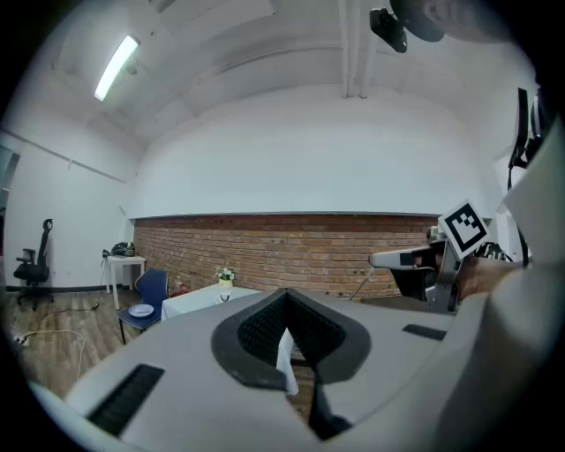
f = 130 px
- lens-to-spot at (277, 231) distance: 112.1cm
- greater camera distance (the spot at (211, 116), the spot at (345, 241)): the spot at (211, 116)
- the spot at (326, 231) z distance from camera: 103.4cm
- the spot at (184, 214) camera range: 125.9cm
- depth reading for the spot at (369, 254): 93.1cm
